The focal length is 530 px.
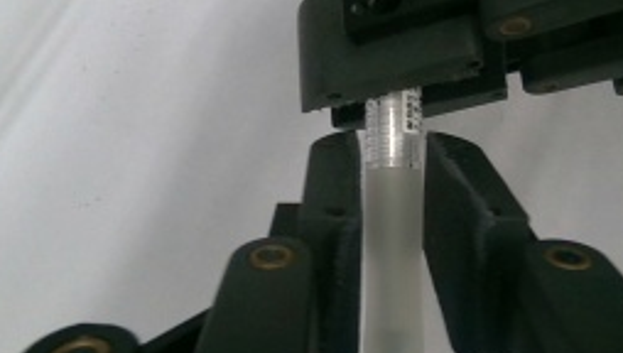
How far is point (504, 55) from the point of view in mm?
111

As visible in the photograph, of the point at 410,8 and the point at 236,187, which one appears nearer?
the point at 410,8

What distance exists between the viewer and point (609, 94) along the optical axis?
211 millimetres

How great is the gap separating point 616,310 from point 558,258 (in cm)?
1.2

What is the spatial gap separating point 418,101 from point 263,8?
0.402ft

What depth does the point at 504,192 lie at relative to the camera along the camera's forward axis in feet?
0.278

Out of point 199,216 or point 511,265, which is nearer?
point 511,265

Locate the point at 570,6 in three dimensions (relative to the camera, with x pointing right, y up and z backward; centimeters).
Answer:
(4.3, 2.8, -8.5)

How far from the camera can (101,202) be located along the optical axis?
0.184 m

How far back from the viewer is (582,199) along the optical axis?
0.202 metres

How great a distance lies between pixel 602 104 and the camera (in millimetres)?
210

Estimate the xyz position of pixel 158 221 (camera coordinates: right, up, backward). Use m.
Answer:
(-0.051, -0.015, -0.184)

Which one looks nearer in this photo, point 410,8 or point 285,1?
point 410,8

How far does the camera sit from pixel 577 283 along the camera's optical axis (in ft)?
0.216

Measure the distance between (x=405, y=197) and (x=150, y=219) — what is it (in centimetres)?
11.2

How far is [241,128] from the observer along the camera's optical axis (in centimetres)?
19.3

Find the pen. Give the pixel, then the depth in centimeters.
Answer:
(393, 246), 9.8 centimeters

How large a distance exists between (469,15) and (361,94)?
2.6cm
